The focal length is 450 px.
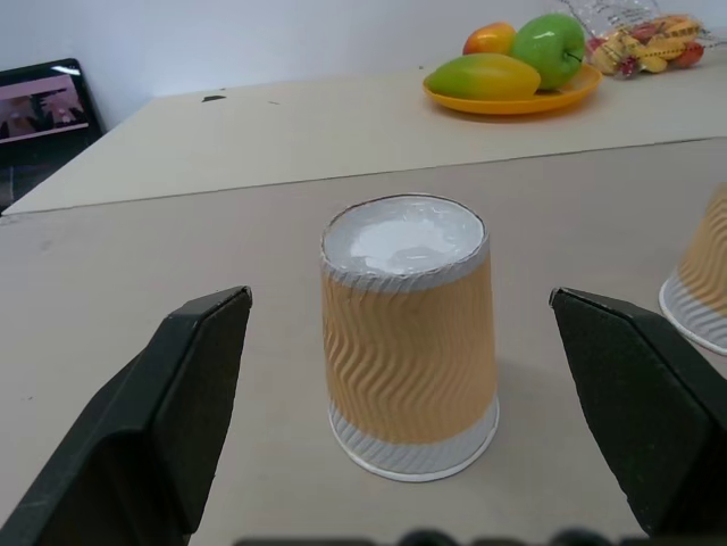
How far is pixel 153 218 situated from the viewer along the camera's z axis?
1.228ft

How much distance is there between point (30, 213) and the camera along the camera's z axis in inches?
16.45

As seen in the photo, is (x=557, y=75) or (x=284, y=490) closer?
(x=284, y=490)

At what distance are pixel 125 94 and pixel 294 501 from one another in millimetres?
785

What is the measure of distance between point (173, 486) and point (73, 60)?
0.864 meters

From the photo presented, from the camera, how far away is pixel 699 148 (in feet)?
1.212

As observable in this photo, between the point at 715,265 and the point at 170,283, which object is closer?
the point at 715,265

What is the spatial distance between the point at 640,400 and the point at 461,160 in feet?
1.150

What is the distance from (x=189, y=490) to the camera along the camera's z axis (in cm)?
6.9

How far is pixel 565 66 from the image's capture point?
1.574 feet

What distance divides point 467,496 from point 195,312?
12.4 cm

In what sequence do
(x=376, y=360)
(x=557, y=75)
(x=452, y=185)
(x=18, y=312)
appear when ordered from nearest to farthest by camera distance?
1. (x=376, y=360)
2. (x=18, y=312)
3. (x=452, y=185)
4. (x=557, y=75)

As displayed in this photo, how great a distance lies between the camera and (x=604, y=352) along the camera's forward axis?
0.269 feet

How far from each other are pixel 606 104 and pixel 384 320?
0.467 m

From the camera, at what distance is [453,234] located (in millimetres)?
146

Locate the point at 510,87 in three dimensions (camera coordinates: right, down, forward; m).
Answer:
(0.149, -0.193, 0.452)

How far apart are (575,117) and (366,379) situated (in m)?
0.419

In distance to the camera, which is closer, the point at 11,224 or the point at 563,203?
the point at 563,203

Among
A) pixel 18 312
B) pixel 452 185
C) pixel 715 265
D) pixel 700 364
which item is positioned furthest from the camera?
pixel 452 185

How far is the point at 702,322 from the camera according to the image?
20.8 cm

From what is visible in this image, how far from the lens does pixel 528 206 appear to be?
322mm

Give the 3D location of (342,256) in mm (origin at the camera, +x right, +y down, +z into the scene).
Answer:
(-7, -6, 144)

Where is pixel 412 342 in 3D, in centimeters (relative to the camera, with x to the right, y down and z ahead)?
(1.5, 2.1, 14.2)
